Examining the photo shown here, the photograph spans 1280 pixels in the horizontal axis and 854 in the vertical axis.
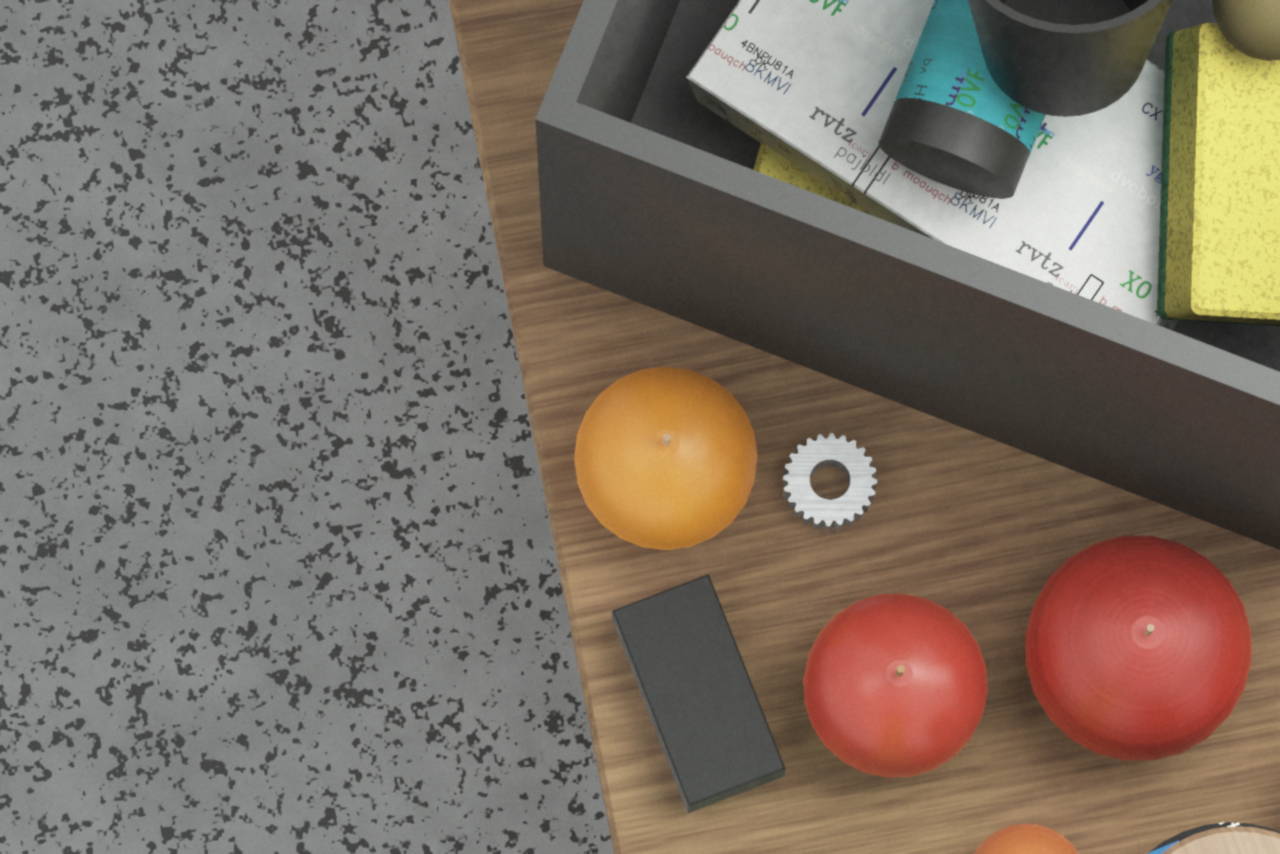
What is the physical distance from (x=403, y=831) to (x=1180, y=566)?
999 millimetres

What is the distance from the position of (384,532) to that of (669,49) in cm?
90.3

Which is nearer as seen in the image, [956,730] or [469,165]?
[956,730]

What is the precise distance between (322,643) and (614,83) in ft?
3.347

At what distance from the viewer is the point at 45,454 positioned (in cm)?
293.3

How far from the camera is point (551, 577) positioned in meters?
2.923

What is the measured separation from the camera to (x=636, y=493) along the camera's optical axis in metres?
1.974

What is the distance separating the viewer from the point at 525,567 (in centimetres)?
292.4

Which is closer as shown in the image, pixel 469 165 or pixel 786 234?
pixel 786 234

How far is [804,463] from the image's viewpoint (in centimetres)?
201.7

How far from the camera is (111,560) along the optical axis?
292.3 cm

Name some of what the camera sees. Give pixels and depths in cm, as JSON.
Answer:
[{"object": "box", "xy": [698, 693], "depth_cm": 199.2}]

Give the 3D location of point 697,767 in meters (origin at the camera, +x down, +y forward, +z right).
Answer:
(0.119, 1.988, 0.020)

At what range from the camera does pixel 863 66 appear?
1.983m

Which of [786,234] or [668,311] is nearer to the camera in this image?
[786,234]

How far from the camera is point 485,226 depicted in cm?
295.7

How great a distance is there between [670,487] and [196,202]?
102.5cm

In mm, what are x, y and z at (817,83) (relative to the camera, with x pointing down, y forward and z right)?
(-119, 1984, 62)
